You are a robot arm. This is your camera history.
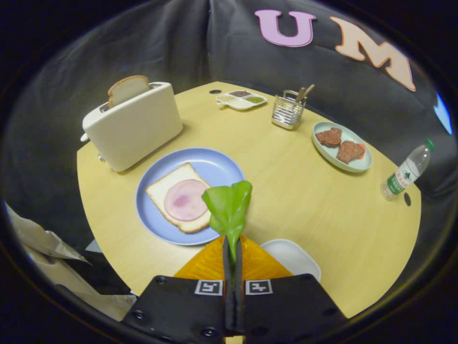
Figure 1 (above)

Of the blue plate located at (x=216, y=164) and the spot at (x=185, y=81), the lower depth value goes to the blue plate located at (x=216, y=164).
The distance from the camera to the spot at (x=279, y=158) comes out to 14.0 in.
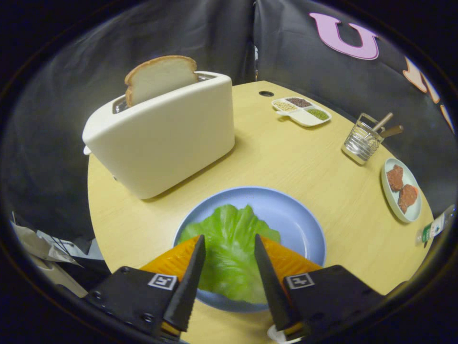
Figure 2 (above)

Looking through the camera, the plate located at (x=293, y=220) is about 8.0 in away.
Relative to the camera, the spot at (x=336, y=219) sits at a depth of 8.4 in.
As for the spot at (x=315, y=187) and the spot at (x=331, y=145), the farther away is the spot at (x=331, y=145).
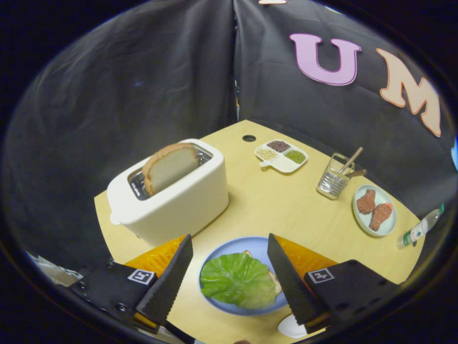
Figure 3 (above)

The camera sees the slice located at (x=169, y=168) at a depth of 8.5 in.
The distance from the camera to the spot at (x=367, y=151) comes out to 18.0 in.
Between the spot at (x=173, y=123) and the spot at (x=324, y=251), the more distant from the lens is the spot at (x=173, y=123).
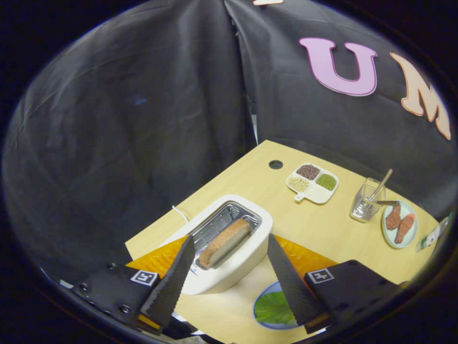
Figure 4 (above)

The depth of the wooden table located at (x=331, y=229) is 13.3 in.
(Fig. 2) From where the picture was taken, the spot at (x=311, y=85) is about 20.4 in away.
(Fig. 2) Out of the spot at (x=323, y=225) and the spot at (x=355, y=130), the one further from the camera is the spot at (x=355, y=130).
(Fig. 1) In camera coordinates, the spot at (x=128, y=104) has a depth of 9.2 in.
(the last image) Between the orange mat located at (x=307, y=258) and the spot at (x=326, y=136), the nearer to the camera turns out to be the orange mat located at (x=307, y=258).
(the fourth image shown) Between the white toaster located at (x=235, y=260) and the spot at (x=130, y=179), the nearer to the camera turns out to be the white toaster located at (x=235, y=260).
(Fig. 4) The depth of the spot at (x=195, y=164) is 26.1 in.
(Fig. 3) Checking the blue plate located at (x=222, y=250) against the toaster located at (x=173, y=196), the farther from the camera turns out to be the blue plate.
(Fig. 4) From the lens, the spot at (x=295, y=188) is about 18.3 in away.
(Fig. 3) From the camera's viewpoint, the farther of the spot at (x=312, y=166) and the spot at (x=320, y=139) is the spot at (x=320, y=139).
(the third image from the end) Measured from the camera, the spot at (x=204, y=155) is 10.0 in away.
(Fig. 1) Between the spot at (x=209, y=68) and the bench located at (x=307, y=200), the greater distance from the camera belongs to the spot at (x=209, y=68).
